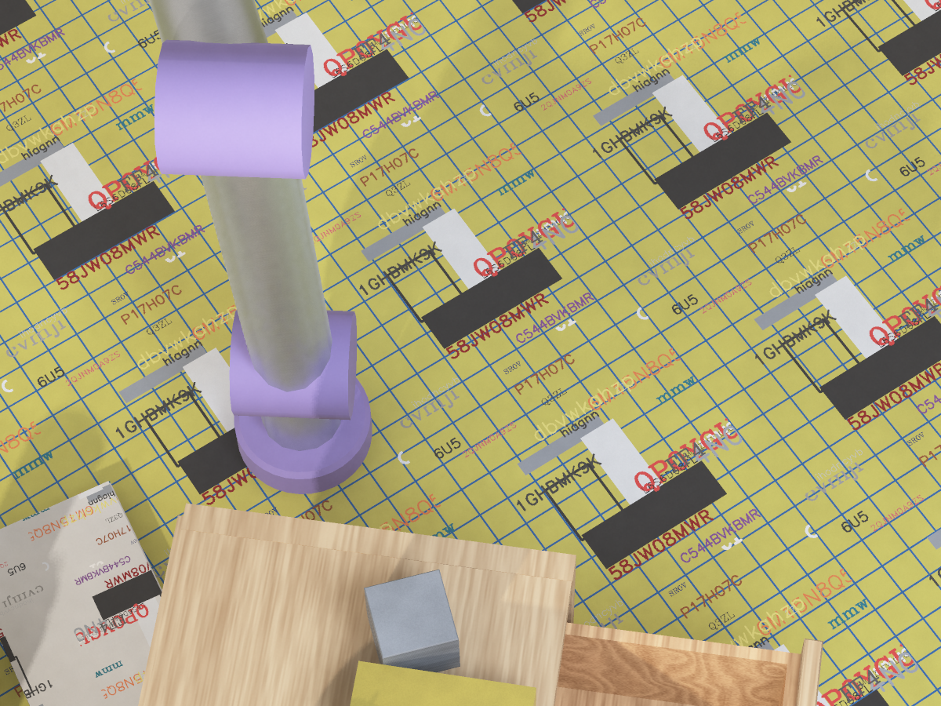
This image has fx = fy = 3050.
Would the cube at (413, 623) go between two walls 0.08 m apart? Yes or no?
Yes
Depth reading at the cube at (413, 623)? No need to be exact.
Depth: 1.8 m.
